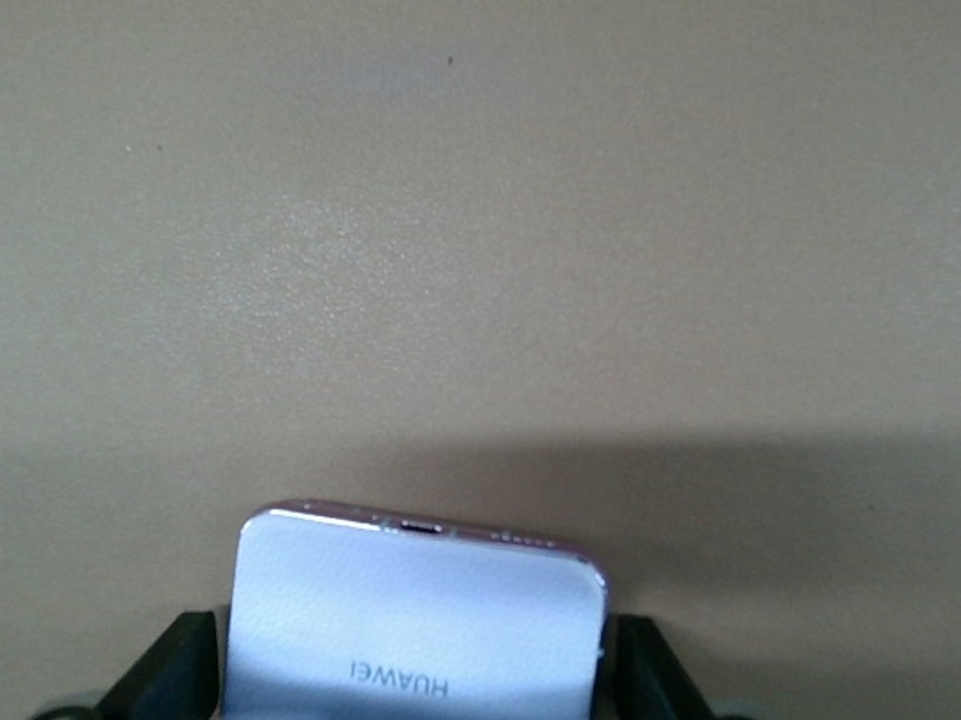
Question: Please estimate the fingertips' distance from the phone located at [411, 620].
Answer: Something like 0.036 meters.

